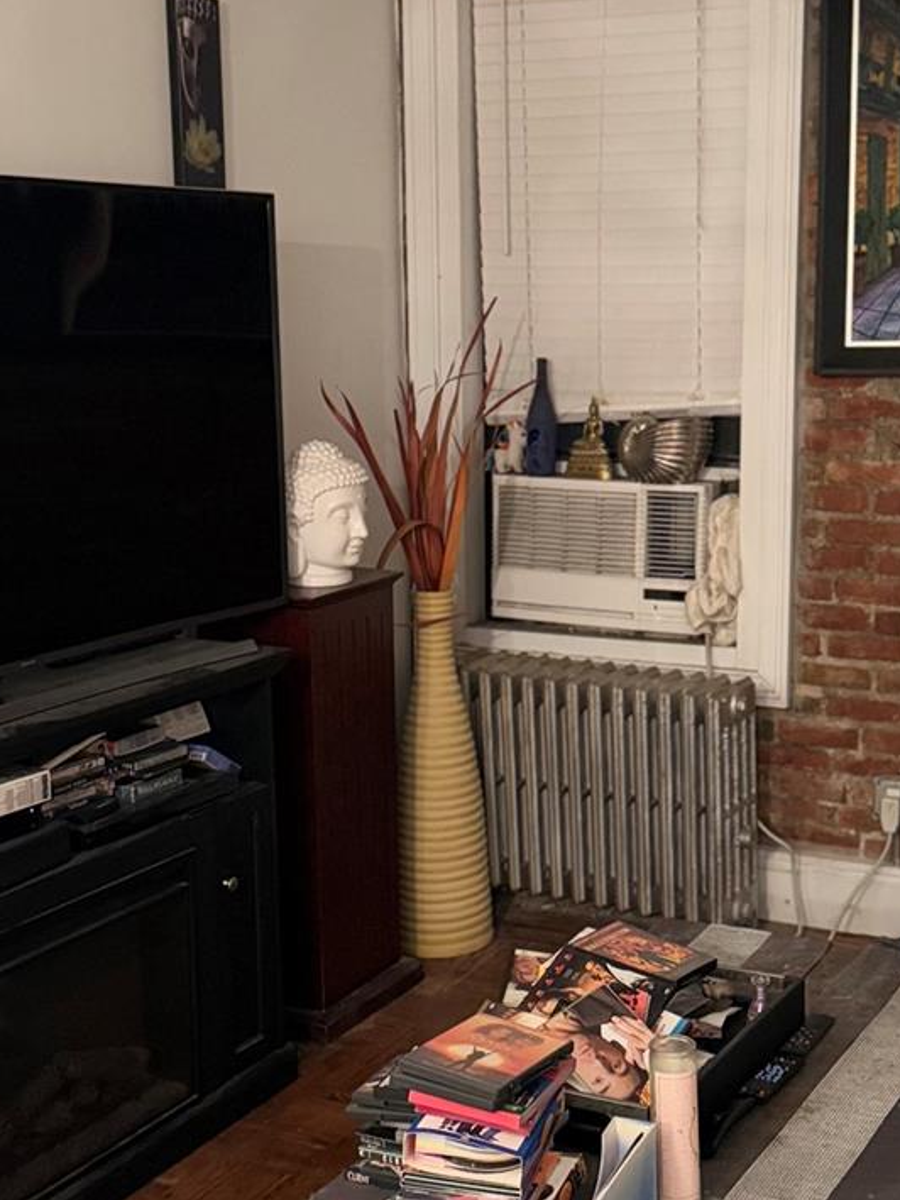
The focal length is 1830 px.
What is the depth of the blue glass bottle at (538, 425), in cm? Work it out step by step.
Opposite edges: (547, 359), (539, 477)
Actual span ≈ 29.2 cm
Span in pixels = √((547 - 539)² + (477 - 359)²) = 118 px
Depth = focal length · actual span / span in pixels = 1830 · 29.2 / 118 = 452.8 cm
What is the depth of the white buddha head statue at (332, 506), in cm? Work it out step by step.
Opposite edges: (325, 440), (328, 589)
Actual span ≈ 30.8 cm
Span in pixels = √((328 - 325)² + (589 - 440)²) = 149 px
Depth = focal length · actual span / span in pixels = 1830 · 30.8 / 149 = 378.3 cm
